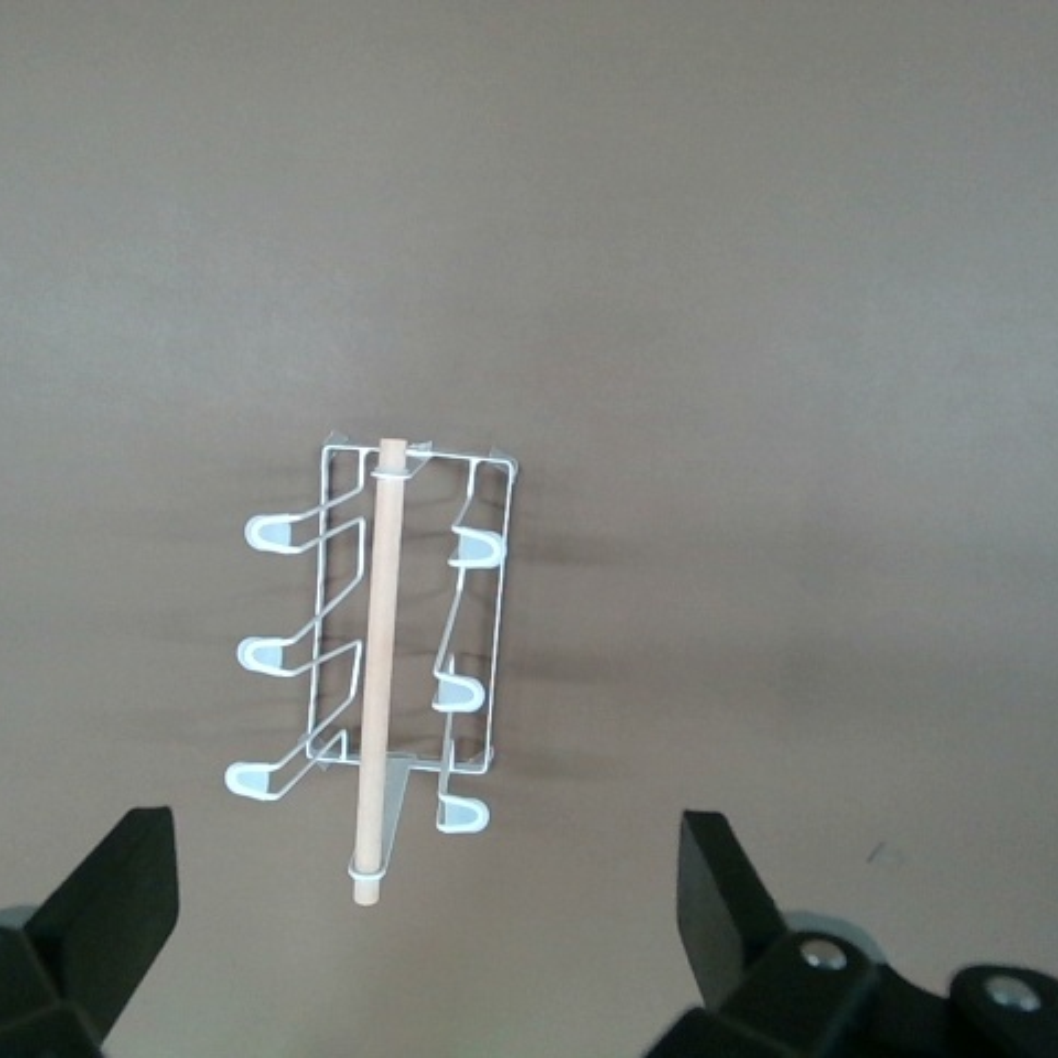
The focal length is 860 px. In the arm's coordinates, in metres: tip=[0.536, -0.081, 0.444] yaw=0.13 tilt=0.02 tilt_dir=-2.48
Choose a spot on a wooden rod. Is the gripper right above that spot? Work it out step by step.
Wooden rod: at (393, 450)
Going straight down, the gripper lands at: (478, 563)
Error right in the picture ≈ -0.037 m
Error up in the picture ≈ 0.080 m
Picture right, in the arm's axes = (cos(yaw), sin(yaw)) = (cos(0.13), sin(0.13)) = (0.992, 0.130)
Picture up, in the arm's axes = (-sin(yaw), cos(yaw)) = (-0.130, 0.992)
Move = error right × picture right + error up × picture up = -0.037 × (0.992, 0.130) + 0.080 × (-0.130, 0.992) = (-0.047, 0.075) m
New position = tip + move = (0.536, -0.081) + (-0.047, 0.075) = (0.489, -0.006) m
Distance to move = √((-0.047)² + 0.075²) = 0.089 m
Lined up (within 0.02 m)? 0.089 ≥ 0.02, so no
